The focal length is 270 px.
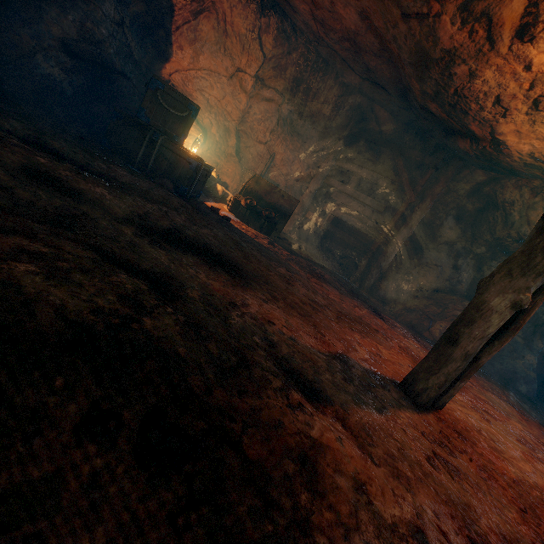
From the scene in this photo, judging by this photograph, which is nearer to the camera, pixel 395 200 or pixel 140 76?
pixel 140 76

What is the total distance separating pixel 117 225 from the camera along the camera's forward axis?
101 inches

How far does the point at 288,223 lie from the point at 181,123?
511 centimetres

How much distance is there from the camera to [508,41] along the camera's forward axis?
3867mm

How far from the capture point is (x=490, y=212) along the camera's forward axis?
7.88 m

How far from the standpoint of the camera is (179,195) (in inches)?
227

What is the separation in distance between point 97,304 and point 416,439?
7.96 ft

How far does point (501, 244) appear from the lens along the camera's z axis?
25.6ft

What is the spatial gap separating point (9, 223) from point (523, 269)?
3.83 metres

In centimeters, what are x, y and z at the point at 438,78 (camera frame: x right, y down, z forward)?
(305, -354, 498)

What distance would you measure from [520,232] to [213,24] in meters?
10.1

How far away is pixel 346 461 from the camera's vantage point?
1.38 meters

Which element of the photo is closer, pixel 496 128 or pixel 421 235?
pixel 496 128

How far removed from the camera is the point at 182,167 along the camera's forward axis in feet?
18.6

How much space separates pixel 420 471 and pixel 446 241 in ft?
29.5

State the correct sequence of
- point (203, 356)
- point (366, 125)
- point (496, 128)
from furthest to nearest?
point (366, 125), point (496, 128), point (203, 356)

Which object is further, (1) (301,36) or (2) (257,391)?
(1) (301,36)

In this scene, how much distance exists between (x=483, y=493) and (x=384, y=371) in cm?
127

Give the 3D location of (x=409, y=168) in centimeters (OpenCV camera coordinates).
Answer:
(466, -351, 924)

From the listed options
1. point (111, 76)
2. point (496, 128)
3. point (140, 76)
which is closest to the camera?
point (496, 128)

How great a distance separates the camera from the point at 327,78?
28.2ft

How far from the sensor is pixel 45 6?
5262mm

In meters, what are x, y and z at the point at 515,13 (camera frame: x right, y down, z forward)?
(3.17, -3.37, 3.54)
